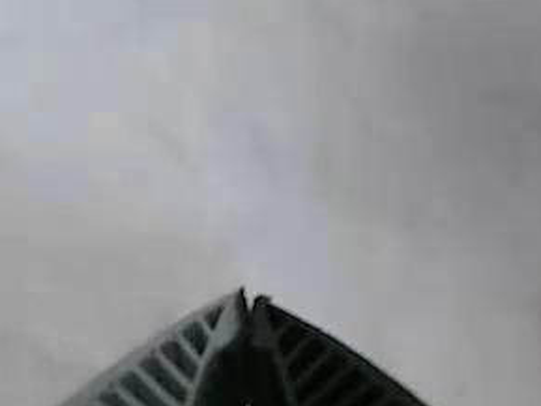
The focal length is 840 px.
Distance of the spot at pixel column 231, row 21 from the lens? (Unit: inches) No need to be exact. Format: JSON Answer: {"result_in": 5}
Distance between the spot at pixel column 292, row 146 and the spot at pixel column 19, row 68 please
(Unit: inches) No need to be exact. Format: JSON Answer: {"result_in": 2}
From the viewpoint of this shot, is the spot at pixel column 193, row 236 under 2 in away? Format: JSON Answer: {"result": false}
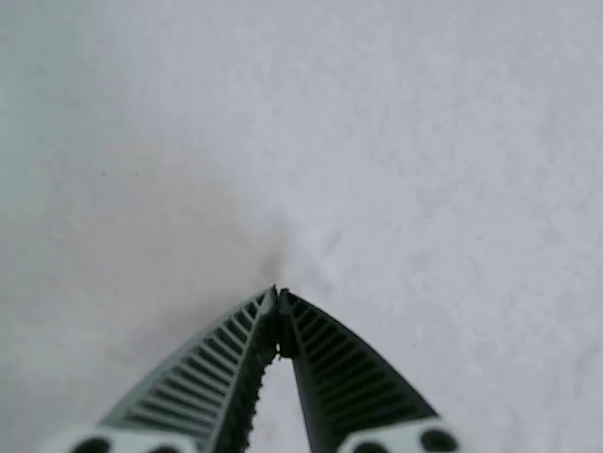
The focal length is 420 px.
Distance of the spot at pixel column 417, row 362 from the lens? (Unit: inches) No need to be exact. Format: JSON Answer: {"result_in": 6}
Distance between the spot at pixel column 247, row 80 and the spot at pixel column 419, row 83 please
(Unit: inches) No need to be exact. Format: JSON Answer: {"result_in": 2}
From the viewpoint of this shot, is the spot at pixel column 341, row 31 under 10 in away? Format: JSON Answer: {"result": true}
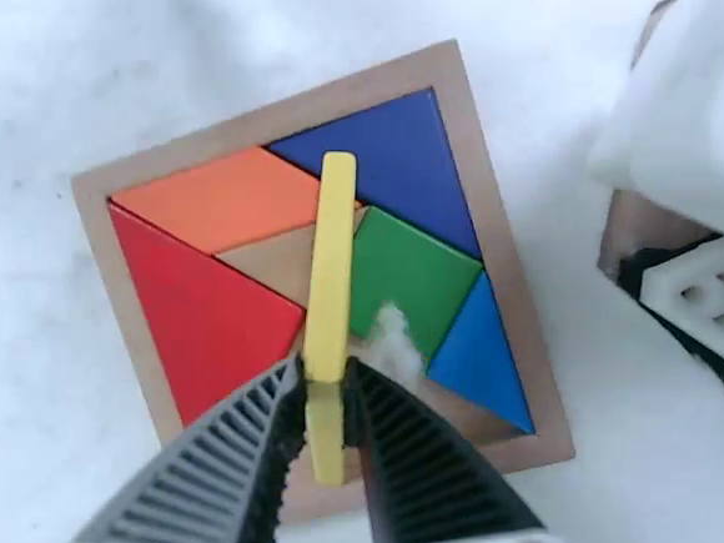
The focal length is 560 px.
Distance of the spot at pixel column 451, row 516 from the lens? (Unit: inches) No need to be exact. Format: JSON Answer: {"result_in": 3}
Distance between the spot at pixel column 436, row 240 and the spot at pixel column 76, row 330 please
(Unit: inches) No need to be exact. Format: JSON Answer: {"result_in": 5}
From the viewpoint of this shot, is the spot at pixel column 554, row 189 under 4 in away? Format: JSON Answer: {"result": false}
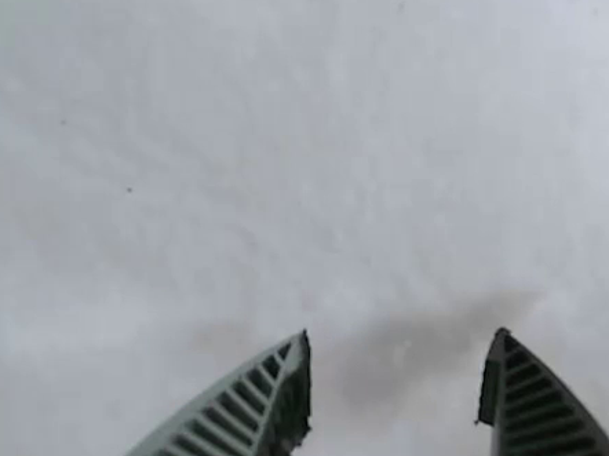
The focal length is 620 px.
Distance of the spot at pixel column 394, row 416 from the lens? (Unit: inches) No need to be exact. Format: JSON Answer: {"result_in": 5}
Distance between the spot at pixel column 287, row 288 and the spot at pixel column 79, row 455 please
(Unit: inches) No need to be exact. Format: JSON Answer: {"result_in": 2}
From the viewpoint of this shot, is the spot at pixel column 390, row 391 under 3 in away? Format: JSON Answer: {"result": false}
